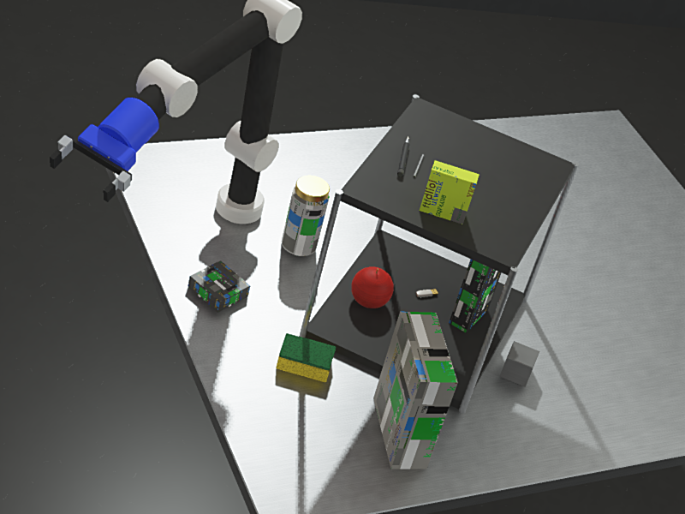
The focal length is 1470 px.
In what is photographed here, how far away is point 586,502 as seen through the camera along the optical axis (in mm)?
3473

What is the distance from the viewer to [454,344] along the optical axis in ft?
8.66

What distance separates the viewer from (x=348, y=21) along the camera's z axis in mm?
4899

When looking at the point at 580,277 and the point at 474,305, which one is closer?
the point at 474,305

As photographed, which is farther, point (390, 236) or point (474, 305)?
point (390, 236)

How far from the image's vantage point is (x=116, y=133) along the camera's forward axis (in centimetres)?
235.9

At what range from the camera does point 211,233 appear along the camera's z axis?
276.6cm

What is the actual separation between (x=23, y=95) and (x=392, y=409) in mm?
2193

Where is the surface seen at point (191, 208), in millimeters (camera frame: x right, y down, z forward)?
(-288, -92, 2809)

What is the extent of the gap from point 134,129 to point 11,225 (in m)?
1.53

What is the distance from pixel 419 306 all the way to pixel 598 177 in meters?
0.67

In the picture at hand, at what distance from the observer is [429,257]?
281.4 cm

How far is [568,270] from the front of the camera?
290.0 centimetres

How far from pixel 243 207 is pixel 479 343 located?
0.52 meters

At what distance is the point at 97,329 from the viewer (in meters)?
3.58

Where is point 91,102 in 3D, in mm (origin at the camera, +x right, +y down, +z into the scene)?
(-728, -448, 4270)

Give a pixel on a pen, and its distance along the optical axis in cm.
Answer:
(403, 158), 248.1 cm

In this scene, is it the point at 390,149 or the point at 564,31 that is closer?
the point at 390,149
